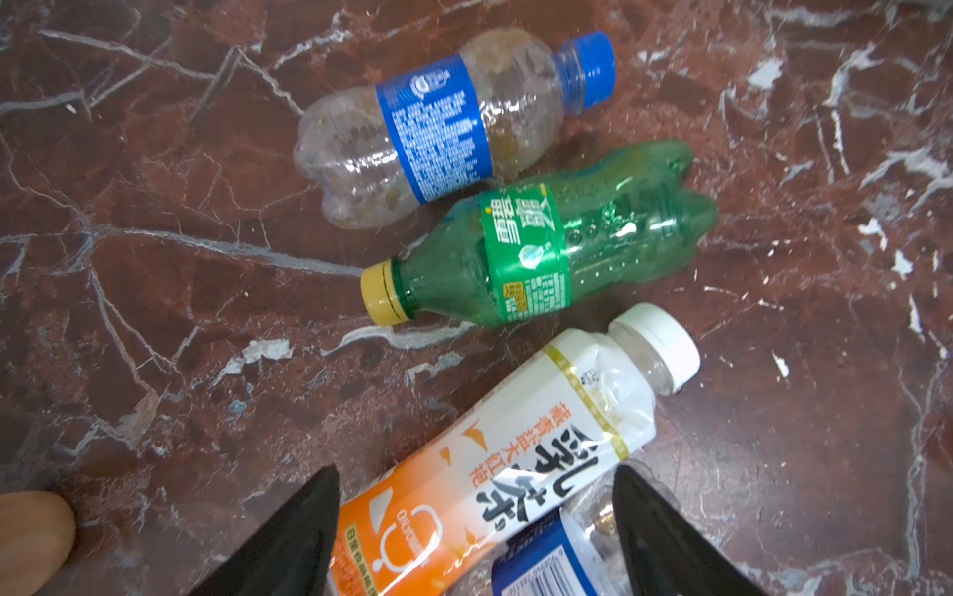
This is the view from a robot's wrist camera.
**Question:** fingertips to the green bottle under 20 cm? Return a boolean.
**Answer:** True

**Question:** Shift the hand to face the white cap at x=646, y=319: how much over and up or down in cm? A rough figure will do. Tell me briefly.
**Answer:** Adjust 8 cm right and 1 cm up.

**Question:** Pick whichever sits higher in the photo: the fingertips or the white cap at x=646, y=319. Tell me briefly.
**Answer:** In the photo, the white cap at x=646, y=319 appears higher than the fingertips.

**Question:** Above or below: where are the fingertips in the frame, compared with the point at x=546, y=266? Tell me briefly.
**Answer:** In the frame, the fingertips are below the point at x=546, y=266.

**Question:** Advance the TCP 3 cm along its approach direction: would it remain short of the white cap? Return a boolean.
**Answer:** True

